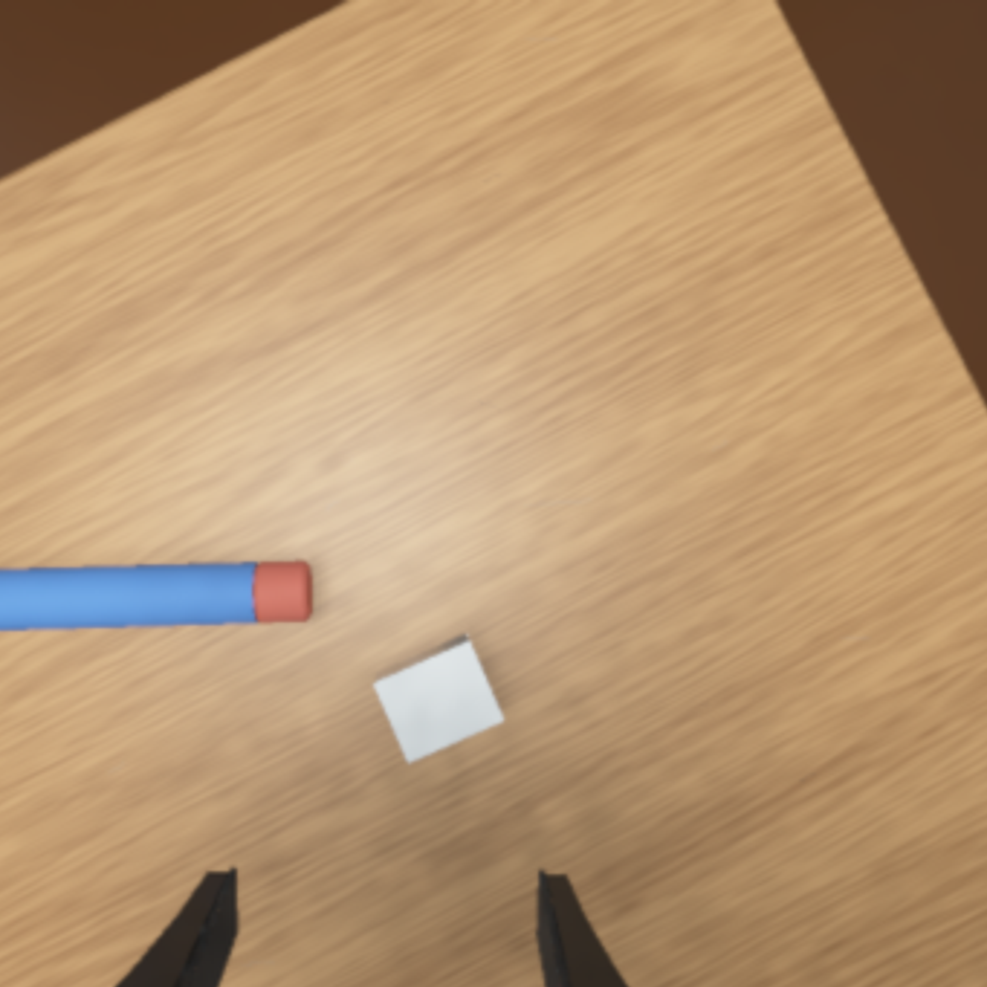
range to the marker (metres) ... 0.24
the block offset from the gripper tips along pointing direction (metres) ... 0.08
jaws-to-pixel x=887, y=971 translation (metres; positive means right and down and forward) ... [0.13, 0.08, 0.09]
